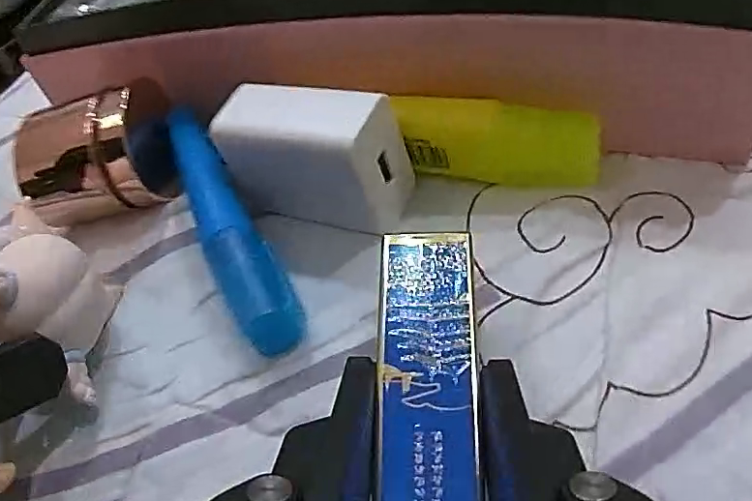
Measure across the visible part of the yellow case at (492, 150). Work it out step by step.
Real size ~ 2.4 cm
Edge pixels: (489, 185), (498, 100)
Apparent size = sqrt((498 - 489)**2 + (185 - 100)**2) = 85 px
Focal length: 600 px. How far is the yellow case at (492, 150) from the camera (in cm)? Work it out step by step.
Distance from the camera = focal length * real size / apparent size = 600 * 2.4 / 85 = 16.9 cm
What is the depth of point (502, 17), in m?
0.15
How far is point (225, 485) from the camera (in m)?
0.13
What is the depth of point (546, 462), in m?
0.08
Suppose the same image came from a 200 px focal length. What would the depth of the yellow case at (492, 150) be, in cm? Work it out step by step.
Distance from the camera = focal length * real size / apparent size = 200 * 2.4 / 85 = 5.6 cm
